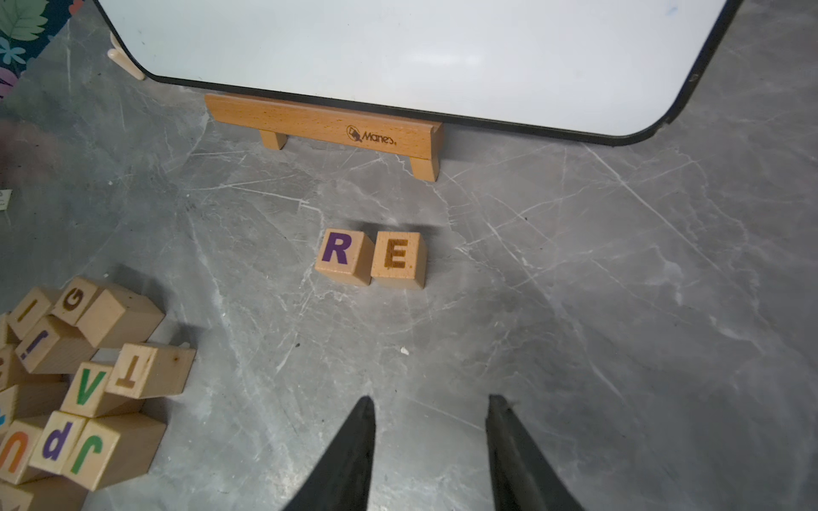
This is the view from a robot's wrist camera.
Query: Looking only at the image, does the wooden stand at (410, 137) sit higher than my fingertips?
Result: Yes.
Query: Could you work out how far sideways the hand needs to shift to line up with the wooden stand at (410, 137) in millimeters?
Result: Left 8 mm.
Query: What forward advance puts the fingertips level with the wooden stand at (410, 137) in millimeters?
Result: 125 mm.
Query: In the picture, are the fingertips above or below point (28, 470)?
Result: Above.
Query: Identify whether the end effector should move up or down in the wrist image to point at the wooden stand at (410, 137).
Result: Up.
